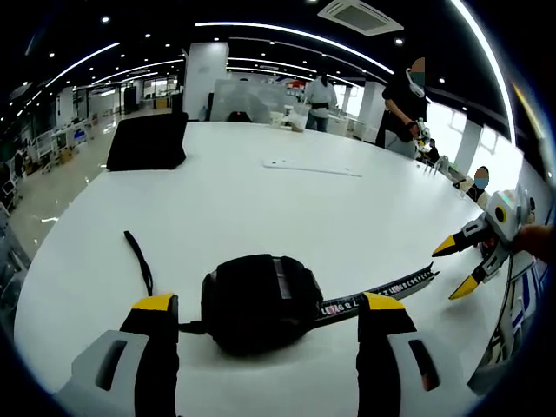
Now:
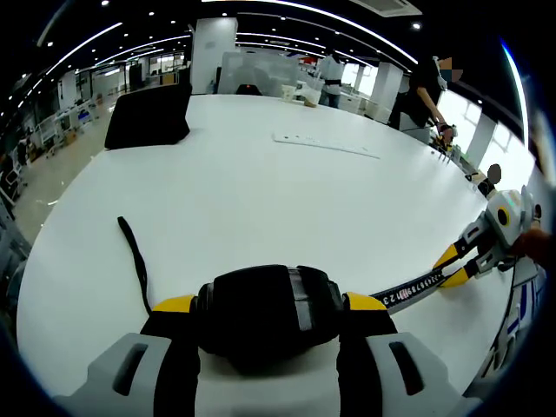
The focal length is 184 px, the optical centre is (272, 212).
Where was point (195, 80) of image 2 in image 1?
[188, 105]
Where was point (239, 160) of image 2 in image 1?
[232, 184]
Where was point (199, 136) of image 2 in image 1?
[195, 162]
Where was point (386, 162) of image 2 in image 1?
[369, 180]
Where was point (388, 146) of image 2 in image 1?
[373, 164]
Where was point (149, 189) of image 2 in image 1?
[152, 209]
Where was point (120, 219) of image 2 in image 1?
[126, 233]
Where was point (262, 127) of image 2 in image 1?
[253, 153]
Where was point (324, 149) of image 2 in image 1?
[310, 172]
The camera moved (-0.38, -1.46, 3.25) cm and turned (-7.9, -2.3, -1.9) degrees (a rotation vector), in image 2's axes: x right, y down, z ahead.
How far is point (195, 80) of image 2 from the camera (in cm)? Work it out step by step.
In image 1: (188, 105)
Lens distortion: too large to triangulate
Estimated depth ≈ 348.4 cm
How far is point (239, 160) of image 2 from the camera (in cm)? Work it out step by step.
In image 1: (232, 184)
Lens distortion: small
With the camera's turn undone = (232, 184) rotated by (7.9, 2.3, 1.9) degrees = (240, 156)
Shift in y = 156 - 160 = -4 px, too small to triangulate
Estimated depth ≈ 32.4 cm
